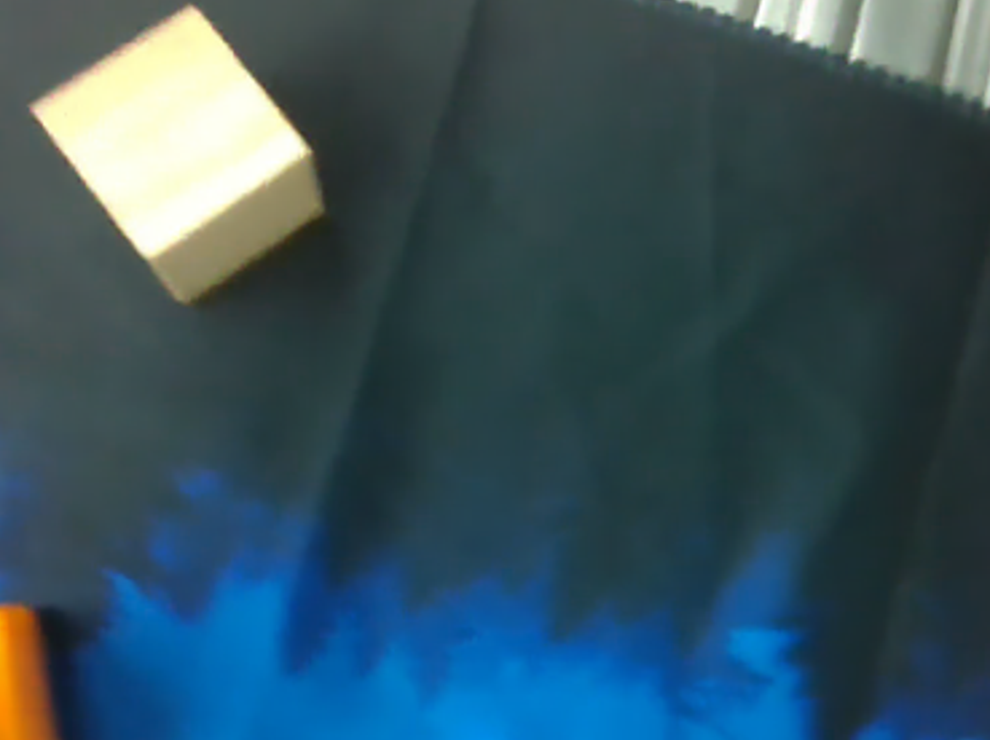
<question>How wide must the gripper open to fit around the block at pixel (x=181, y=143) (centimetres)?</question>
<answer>6.0 centimetres.</answer>
